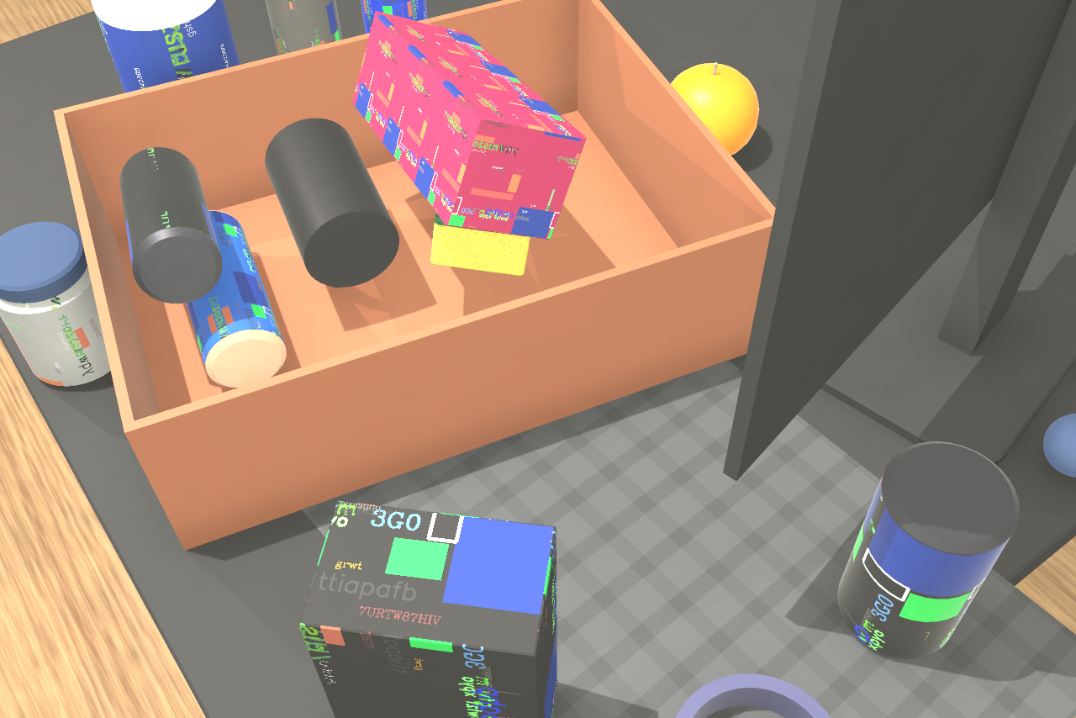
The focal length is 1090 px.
Prompt: How far is the jar seen at (51, 303) from where the picture was taken?
Response: 0.687 m

Prompt: Judge whether the spot at (973, 169) lies more than 0.4 m away from the camera. True or false?
Response: True

Prompt: please estimate depth for the can seen at (169, 227)
Response: 0.656 m

Prompt: What's the depth to the box seen at (434, 615)?
Response: 0.453 m

Prompt: What is the true 3D distance from the jar seen at (51, 303) to the box seen at (434, 615)?
Response: 0.379 m

Prompt: From the camera, how far is the spot at (725, 128)?
Response: 0.841 m

